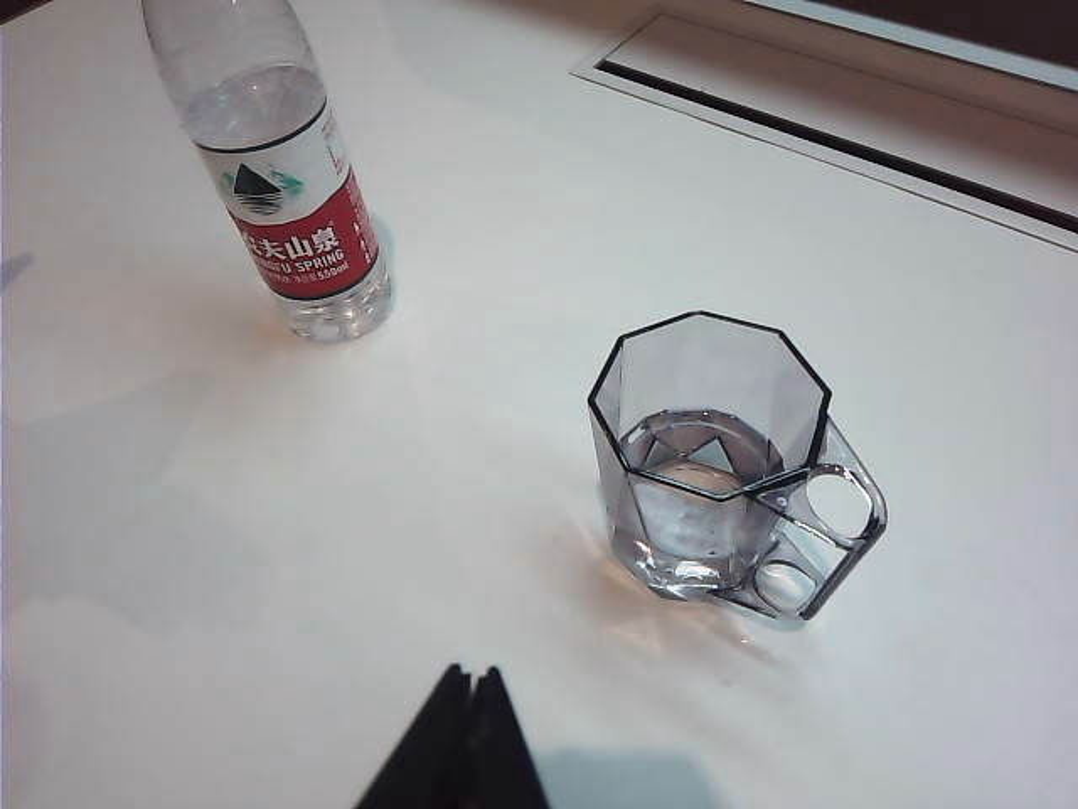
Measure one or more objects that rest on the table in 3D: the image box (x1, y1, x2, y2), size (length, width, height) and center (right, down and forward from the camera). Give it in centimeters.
1. clear plastic mug: [588, 312, 886, 620]; [10.4, 7.2, 10.1]; [7.4, 3.2, 30.0] cm

